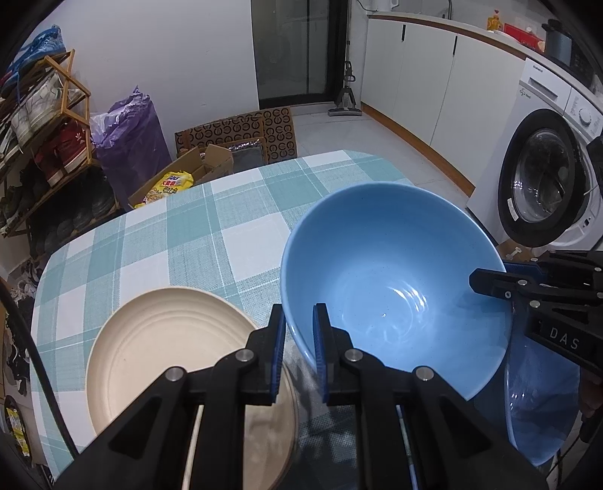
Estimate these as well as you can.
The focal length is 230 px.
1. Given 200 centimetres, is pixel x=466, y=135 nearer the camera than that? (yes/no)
Yes
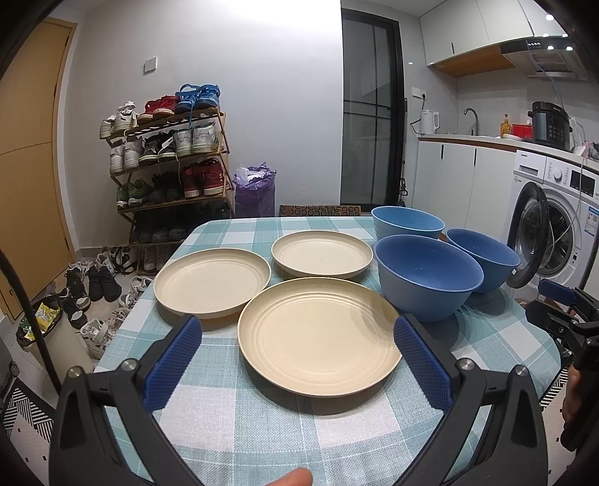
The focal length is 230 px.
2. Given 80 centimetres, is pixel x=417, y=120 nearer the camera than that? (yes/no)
No
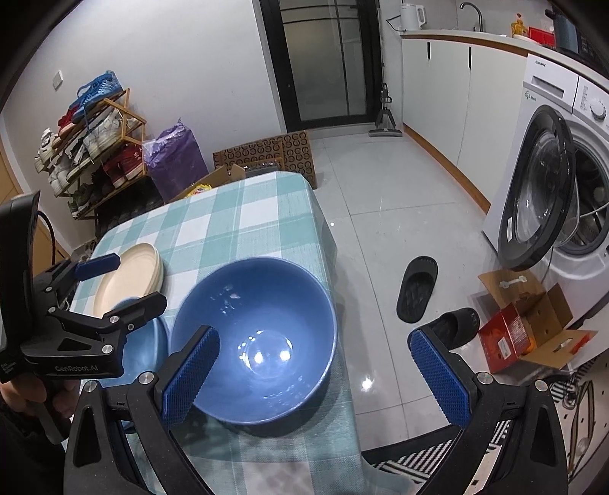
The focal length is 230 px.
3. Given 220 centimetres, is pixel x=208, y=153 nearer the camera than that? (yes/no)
Yes
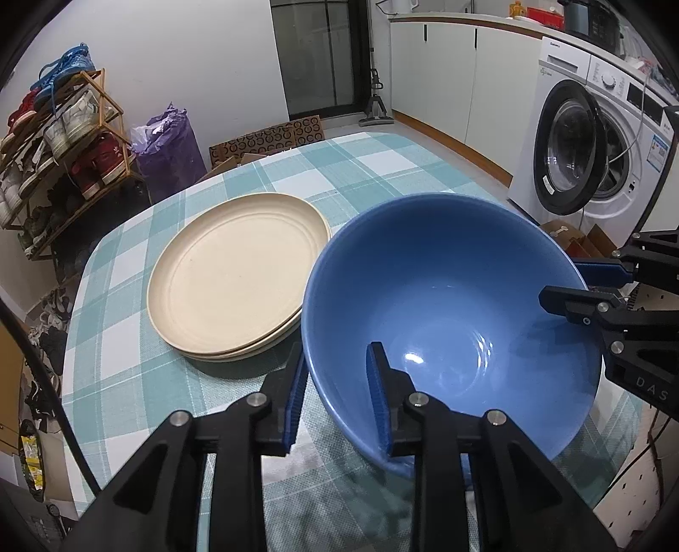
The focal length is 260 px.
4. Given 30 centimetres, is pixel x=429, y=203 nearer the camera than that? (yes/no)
Yes
